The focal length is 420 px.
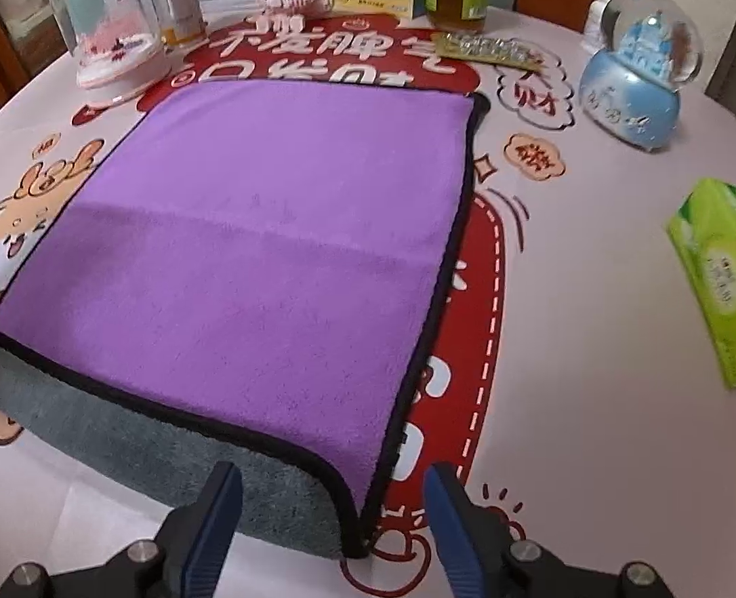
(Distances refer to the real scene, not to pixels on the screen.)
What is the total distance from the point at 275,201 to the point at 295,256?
1.89 inches

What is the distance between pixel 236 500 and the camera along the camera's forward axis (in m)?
0.100

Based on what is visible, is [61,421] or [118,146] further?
[118,146]

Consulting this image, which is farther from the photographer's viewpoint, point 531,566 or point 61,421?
point 61,421

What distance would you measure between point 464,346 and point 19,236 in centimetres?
35.3

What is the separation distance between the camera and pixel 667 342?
0.213m

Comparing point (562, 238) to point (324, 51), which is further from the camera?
point (324, 51)

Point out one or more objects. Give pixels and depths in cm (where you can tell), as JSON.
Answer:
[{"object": "snow globe", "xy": [635, 78], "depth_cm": 26.9}, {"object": "metal can", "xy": [174, 5]}, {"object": "clear dome ornament", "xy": [114, 32]}]

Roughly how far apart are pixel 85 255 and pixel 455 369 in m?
0.246

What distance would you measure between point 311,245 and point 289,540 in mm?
156

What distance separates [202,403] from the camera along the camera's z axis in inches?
7.24

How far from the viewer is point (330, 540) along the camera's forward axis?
0.459 feet

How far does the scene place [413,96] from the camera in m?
0.318

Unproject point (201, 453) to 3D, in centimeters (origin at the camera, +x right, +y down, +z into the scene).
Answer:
(-7.0, 6.4, 15.6)

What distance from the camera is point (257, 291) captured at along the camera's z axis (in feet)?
0.715

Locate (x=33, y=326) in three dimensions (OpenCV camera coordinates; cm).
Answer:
(-21.7, 0.9, 20.6)

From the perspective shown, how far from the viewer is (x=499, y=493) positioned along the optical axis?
0.554ft

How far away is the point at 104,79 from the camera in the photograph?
0.321 meters
